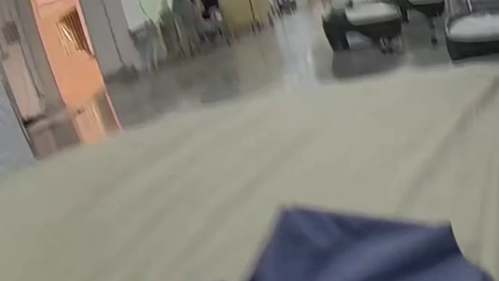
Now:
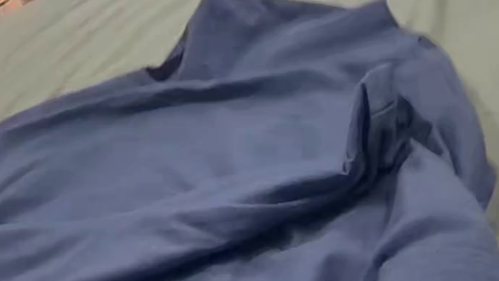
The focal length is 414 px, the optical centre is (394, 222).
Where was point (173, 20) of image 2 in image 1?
[247, 214]
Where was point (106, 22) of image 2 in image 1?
[180, 196]
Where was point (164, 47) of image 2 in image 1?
[241, 259]
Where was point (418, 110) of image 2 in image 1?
out of view
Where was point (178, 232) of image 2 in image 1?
out of view
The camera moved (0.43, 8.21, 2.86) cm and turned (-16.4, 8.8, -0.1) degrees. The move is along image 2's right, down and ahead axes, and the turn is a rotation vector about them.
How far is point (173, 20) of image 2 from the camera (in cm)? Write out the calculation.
In image 1: (247, 214)
Lens distortion: too large to triangulate
Estimated depth: about 37.1 cm
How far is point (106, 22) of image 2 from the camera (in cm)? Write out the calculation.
In image 1: (180, 196)
Lens distortion: too large to triangulate
Estimated depth: about 41.0 cm
